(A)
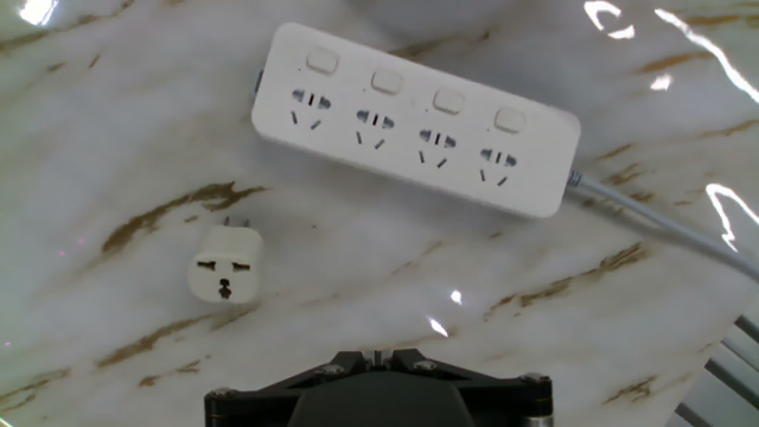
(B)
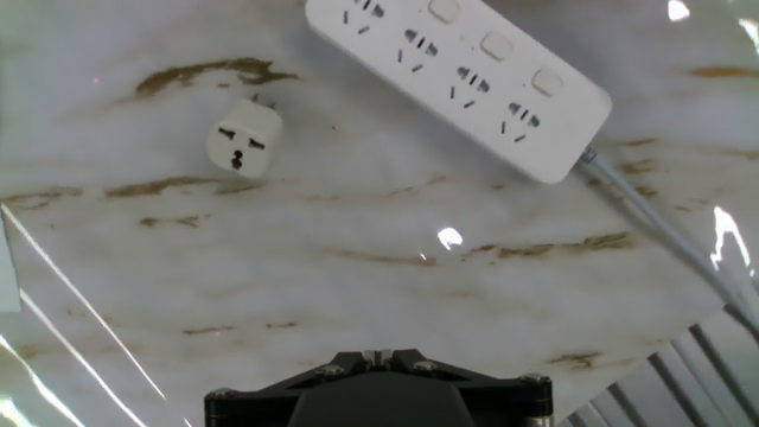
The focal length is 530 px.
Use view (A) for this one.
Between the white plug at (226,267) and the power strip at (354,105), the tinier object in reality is the white plug.
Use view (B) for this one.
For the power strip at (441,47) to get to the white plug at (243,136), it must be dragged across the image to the left.
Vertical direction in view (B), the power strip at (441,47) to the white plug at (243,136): down.
